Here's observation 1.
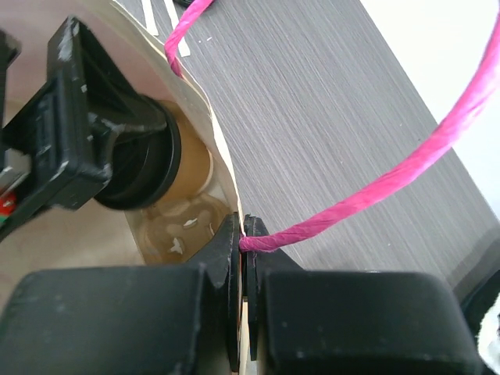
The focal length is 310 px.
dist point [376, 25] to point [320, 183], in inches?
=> Around 15.4in
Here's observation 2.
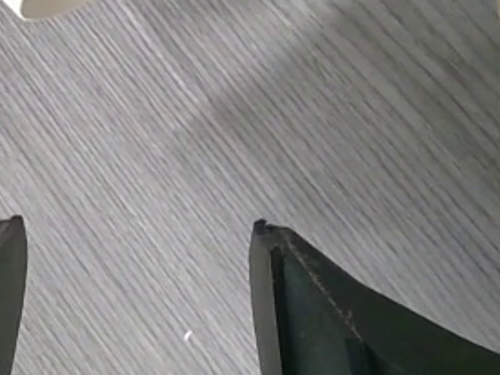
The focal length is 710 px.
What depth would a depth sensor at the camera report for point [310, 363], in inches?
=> Around 4.2in
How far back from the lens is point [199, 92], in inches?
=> Around 7.5in
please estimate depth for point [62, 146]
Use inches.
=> Around 8.5in
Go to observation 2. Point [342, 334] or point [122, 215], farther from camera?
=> Point [122, 215]
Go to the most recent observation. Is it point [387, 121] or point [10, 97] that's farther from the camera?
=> Point [10, 97]
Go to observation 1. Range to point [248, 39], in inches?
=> Around 20.2in
